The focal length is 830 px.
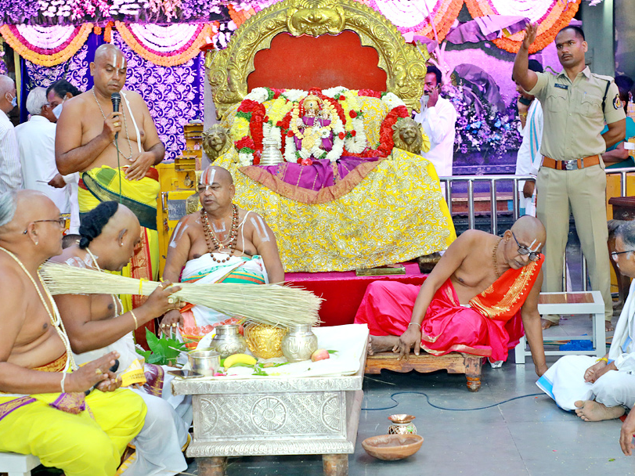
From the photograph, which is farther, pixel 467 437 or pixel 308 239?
pixel 308 239

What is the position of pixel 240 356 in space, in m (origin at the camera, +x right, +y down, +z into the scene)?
(-0.37, 0.57, 4.01)

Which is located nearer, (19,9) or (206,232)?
(206,232)

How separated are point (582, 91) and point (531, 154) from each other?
2.15 meters

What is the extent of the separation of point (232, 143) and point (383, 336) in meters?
2.74

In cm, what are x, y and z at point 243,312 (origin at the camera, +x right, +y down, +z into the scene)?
(-36, 36, 402)

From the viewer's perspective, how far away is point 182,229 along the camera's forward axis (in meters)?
5.49

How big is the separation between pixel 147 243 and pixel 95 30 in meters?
7.36

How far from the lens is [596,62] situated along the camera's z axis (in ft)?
44.0

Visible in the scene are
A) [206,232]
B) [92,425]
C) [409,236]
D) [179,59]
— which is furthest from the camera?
[179,59]

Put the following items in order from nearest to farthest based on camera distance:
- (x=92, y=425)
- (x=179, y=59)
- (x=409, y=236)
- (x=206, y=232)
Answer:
(x=92, y=425)
(x=206, y=232)
(x=409, y=236)
(x=179, y=59)

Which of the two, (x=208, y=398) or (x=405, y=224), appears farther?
(x=405, y=224)

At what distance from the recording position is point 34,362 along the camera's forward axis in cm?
338

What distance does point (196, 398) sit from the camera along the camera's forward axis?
3852mm

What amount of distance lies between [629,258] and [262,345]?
213cm

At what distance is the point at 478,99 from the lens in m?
13.7

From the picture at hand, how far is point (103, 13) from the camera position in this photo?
12288mm

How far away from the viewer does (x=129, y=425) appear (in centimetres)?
371

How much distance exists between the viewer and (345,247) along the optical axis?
680cm

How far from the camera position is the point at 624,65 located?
44.6 ft

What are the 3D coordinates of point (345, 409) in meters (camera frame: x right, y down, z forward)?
(0.13, 0.81, 3.92)

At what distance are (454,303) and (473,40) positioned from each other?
29.2 ft

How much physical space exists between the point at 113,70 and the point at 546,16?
8136 mm
